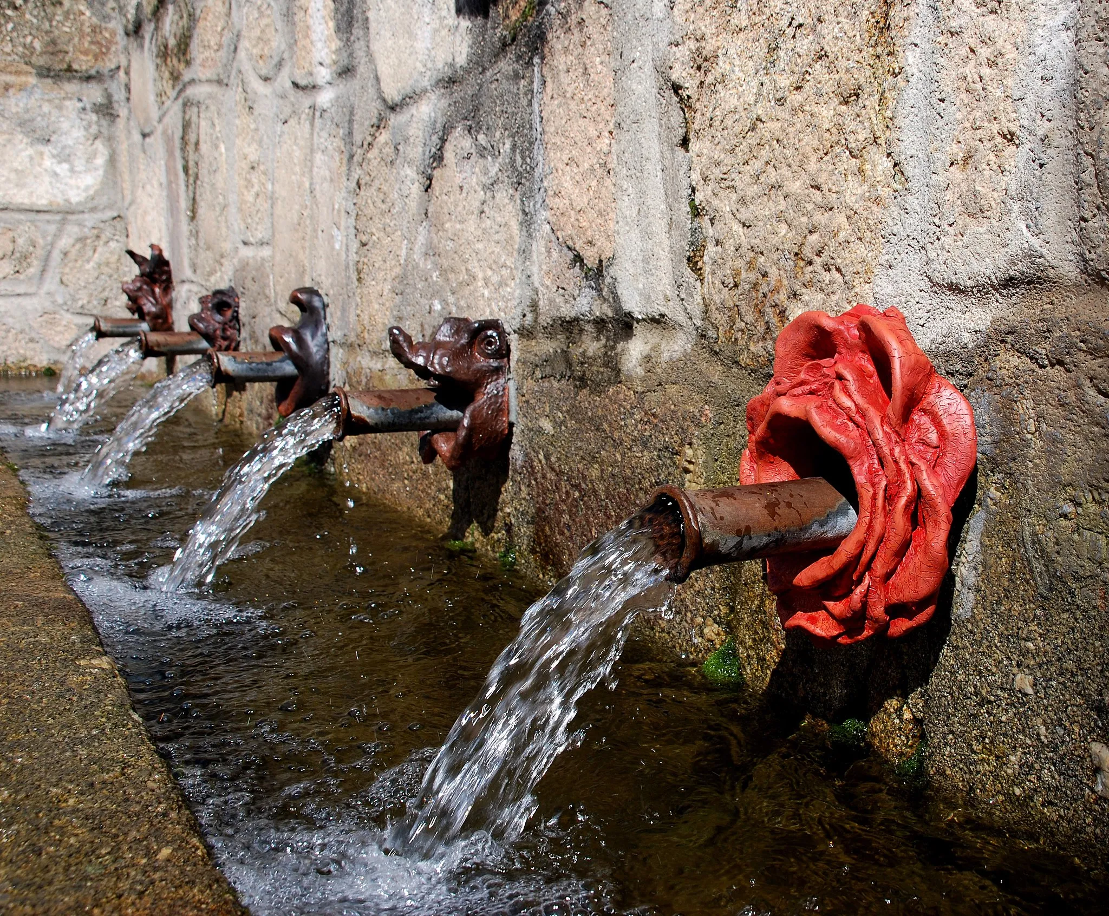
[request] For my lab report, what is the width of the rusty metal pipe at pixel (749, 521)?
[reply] 6 cm.
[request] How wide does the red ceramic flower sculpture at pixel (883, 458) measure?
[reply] 25 cm.
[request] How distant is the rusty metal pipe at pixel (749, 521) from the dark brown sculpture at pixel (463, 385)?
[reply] 63 cm.
